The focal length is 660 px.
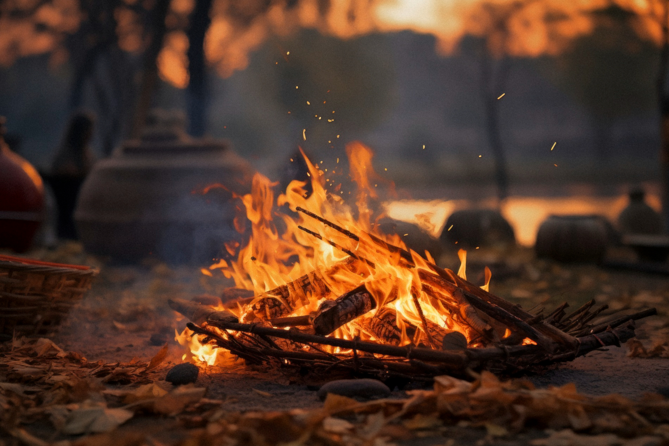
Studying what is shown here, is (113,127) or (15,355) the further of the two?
(113,127)

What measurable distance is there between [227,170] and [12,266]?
4.19m

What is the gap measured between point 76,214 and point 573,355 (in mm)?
6579

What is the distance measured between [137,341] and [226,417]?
6.08 ft

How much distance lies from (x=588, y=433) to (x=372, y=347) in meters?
1.00

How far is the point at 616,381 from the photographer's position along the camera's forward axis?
11.2ft

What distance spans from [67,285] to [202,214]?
3.43m

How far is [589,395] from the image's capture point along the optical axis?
3002 millimetres

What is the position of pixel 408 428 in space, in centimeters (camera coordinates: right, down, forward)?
(30, 82, 265)

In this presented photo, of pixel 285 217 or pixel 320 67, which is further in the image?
pixel 320 67

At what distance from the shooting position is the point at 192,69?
1189 cm

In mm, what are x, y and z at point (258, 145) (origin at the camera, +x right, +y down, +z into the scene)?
(-6449, -6609, 56441)

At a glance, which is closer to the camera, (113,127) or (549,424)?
(549,424)

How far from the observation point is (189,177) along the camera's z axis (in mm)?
7785

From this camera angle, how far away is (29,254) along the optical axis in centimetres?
787

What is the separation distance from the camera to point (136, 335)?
14.9 ft

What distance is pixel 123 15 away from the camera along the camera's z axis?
60.0 feet

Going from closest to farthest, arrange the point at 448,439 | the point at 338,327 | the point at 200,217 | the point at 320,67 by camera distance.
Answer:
the point at 448,439, the point at 338,327, the point at 200,217, the point at 320,67

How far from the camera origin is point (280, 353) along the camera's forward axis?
329 centimetres

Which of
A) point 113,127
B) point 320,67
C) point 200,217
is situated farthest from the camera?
point 320,67

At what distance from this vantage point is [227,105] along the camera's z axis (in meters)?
79.2

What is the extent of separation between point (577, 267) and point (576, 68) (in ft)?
127

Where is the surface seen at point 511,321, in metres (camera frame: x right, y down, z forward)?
(0.87, 0.48, 3.26)
